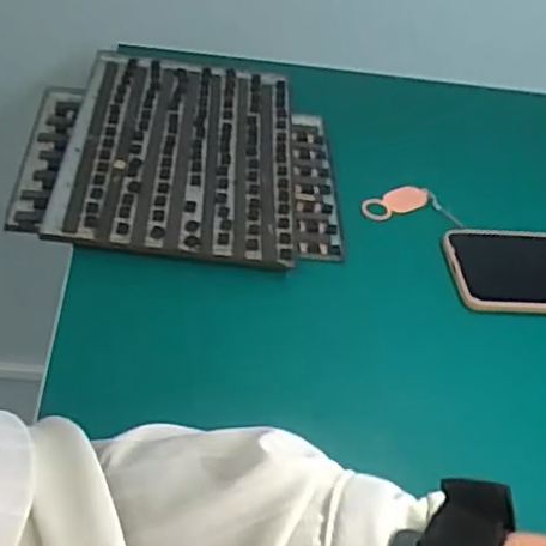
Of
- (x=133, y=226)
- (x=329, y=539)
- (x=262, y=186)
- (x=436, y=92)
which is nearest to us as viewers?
(x=329, y=539)

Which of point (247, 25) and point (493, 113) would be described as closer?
point (247, 25)

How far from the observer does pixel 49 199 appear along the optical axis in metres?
0.543

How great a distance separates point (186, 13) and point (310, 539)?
467 millimetres

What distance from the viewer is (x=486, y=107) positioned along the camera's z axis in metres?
0.800

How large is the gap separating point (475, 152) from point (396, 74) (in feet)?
0.569

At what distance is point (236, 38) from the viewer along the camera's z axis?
0.657 m

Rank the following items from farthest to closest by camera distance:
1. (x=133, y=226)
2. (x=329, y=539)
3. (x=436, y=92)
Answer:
(x=436, y=92)
(x=133, y=226)
(x=329, y=539)

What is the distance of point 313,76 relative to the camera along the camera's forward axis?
0.768 metres

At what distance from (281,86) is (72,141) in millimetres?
203

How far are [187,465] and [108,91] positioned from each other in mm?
462

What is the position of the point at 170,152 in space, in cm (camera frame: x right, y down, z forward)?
(-8.2, -9.7, 60.0)

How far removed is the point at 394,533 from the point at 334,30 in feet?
1.620

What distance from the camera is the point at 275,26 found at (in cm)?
61.9

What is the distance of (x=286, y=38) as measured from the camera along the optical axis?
65.2cm

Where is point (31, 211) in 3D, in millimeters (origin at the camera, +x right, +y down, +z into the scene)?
(-177, -45, 541)

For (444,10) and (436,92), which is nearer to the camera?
(444,10)

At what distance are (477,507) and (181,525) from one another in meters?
0.091

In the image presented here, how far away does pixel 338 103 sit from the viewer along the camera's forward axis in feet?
2.704

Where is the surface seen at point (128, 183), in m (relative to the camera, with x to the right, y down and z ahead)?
(-0.109, -0.068, 0.563)

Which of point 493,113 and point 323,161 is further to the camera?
point 493,113

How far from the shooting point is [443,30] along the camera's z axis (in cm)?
66.5

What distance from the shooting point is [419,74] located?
747 mm
